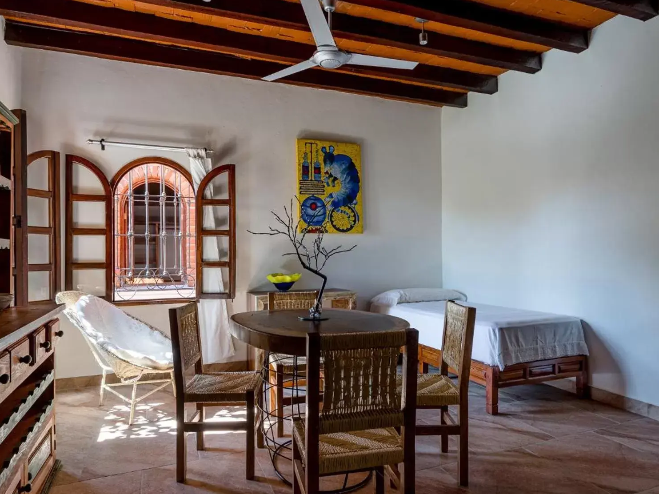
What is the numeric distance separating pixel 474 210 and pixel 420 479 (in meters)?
3.39

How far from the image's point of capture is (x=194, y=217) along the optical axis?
4.74 metres

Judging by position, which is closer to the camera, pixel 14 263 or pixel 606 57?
pixel 14 263

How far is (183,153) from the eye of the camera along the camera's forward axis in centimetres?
465

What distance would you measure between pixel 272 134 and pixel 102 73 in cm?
161

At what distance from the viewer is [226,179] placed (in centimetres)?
478

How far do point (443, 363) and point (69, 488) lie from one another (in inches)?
82.3

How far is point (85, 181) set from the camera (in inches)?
171

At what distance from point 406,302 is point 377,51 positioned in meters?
2.46

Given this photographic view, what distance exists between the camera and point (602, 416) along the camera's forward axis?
3.44m

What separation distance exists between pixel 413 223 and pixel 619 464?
3.42 metres

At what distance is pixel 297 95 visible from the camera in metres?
5.12

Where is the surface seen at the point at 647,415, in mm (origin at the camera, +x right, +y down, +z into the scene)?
(2314, 1228, 3428)

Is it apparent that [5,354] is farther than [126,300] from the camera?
No

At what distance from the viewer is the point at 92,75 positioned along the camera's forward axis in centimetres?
436

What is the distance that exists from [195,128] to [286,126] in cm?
92

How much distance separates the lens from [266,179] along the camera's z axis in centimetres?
496

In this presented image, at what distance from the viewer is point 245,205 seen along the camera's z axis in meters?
4.88

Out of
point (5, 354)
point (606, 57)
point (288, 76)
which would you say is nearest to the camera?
point (5, 354)

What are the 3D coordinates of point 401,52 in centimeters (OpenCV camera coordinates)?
(66, -179, 446)

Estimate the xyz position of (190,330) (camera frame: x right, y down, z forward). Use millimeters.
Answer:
(-779, 470, 2703)

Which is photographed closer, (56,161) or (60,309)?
(60,309)

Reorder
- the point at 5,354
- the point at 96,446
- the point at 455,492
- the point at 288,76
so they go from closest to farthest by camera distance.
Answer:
the point at 5,354, the point at 455,492, the point at 96,446, the point at 288,76
